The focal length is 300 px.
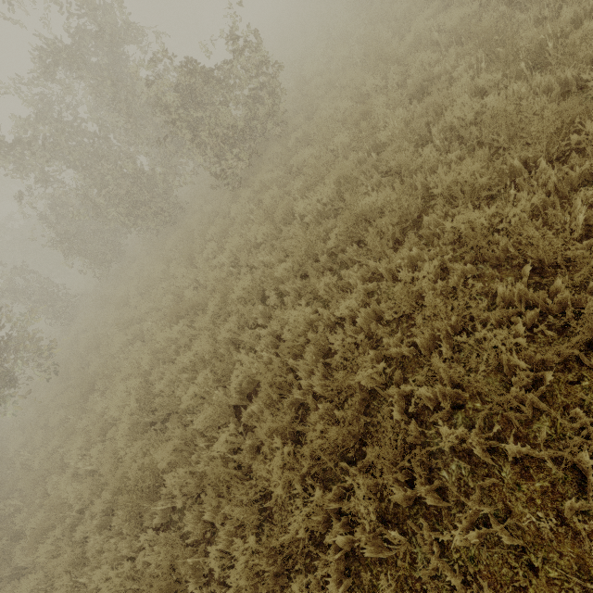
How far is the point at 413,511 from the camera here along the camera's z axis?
299 cm

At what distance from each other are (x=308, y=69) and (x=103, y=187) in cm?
911

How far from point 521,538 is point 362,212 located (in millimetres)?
4388

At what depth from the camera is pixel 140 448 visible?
19.1 feet

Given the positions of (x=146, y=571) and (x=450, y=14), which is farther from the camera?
(x=450, y=14)

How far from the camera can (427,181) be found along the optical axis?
197 inches

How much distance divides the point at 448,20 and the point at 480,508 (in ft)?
28.3

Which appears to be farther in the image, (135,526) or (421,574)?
(135,526)

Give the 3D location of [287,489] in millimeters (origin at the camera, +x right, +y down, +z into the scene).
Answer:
(-109, 2398, 3680)

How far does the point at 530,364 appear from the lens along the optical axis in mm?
2920

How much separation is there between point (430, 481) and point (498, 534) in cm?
62

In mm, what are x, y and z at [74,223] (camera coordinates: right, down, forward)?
(-10238, -3356, 13680)

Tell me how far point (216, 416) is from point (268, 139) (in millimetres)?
9361

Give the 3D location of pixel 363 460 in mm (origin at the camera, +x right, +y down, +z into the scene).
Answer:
(748, 1831, 3301)

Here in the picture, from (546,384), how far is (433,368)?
37.1 inches

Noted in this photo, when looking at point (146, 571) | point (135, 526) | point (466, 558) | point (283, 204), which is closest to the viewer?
point (466, 558)

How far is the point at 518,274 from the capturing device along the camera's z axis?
349 centimetres

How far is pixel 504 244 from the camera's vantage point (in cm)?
352

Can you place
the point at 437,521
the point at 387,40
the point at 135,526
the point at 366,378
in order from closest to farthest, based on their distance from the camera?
the point at 437,521 < the point at 366,378 < the point at 135,526 < the point at 387,40

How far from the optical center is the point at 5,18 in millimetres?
8633

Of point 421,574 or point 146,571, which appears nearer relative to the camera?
point 421,574

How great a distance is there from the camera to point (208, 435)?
502 cm
